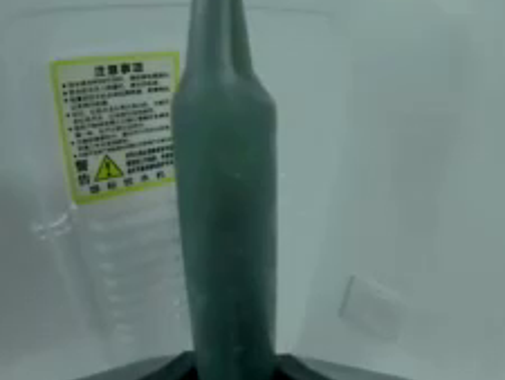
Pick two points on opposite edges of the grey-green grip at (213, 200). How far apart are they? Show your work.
Physical span ≈ 2.2 cm
Edge pixels: (178, 200), (277, 200)
Span in the image = 277 - 178 = 99 px
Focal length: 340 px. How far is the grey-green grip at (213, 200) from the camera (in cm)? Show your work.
Distance from the camera = focal length · physical span / span in the image = 340 · 2.2 / 99 = 7.6 cm
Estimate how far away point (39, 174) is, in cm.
14.3
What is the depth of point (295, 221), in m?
0.27
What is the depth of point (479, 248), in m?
0.34
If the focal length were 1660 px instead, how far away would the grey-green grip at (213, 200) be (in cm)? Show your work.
Distance from the camera = focal length · physical span / span in the image = 1660 · 2.2 / 99 = 36.9 cm
